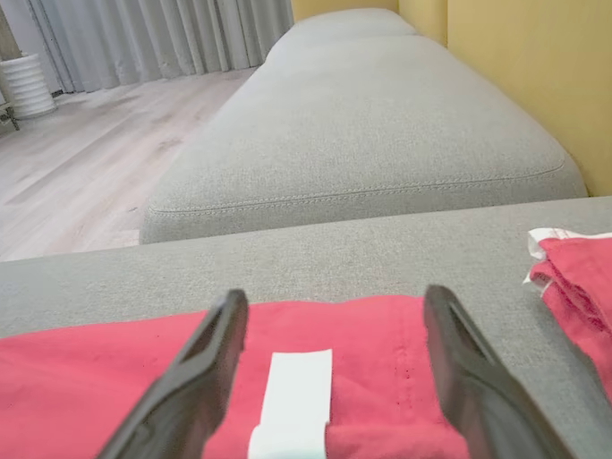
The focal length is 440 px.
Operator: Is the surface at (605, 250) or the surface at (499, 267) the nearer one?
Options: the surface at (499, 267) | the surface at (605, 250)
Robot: the surface at (605, 250)
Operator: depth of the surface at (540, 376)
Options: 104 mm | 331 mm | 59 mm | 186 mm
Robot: 186 mm
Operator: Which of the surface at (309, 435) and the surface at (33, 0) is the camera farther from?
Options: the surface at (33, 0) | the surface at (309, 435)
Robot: the surface at (33, 0)
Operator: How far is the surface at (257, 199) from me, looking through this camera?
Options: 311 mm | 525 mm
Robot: 525 mm
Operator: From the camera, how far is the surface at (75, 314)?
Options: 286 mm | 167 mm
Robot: 286 mm
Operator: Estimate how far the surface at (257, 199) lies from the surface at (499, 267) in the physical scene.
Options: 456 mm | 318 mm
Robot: 318 mm
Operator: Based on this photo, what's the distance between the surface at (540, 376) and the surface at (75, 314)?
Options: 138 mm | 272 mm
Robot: 272 mm
